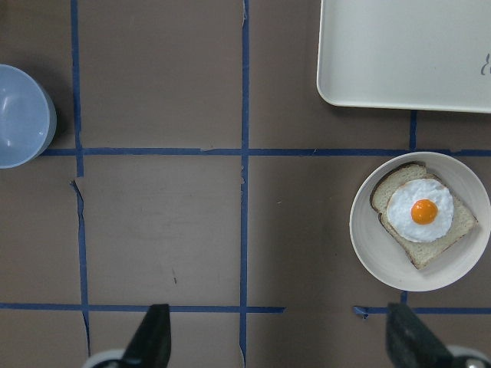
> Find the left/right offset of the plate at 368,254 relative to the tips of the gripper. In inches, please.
6.3 inches to the right.
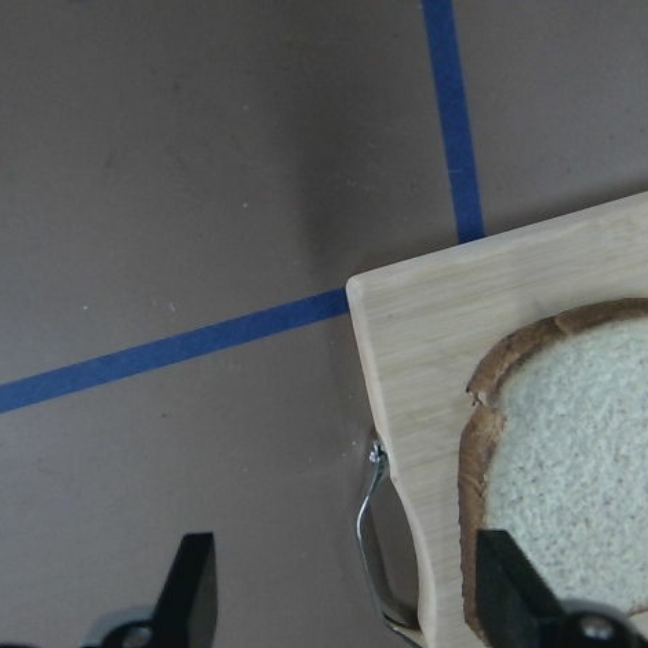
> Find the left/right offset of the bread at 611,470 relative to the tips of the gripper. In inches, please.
4.2 inches to the right.
